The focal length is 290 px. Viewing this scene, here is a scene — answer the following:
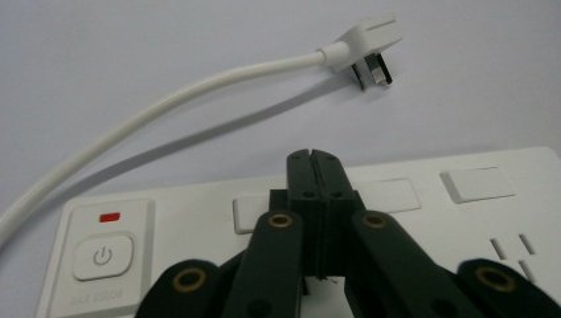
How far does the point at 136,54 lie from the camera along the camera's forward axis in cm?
18.5

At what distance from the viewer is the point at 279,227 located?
6.9cm

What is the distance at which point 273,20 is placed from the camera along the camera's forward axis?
214 millimetres

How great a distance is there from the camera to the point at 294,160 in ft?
0.320

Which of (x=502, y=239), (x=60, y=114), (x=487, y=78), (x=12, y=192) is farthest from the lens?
(x=487, y=78)

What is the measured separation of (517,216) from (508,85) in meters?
0.122

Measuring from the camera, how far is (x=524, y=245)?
0.109 metres

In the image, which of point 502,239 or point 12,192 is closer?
point 502,239

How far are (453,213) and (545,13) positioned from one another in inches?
9.82

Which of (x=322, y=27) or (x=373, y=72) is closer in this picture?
(x=373, y=72)

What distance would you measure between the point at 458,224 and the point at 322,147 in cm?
7.3

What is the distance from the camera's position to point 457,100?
18.3 cm

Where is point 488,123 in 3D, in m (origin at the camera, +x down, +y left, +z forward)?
(-0.022, -0.127, 0.174)

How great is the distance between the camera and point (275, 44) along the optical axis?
0.655ft

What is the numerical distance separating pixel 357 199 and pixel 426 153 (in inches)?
3.89

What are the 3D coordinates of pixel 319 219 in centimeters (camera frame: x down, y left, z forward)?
(1.6, -1.0, 7.8)

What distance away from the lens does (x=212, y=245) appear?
10.1cm

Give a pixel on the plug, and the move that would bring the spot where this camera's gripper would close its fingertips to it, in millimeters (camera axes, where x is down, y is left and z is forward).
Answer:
(363,41), offset (-71, -35, 42)
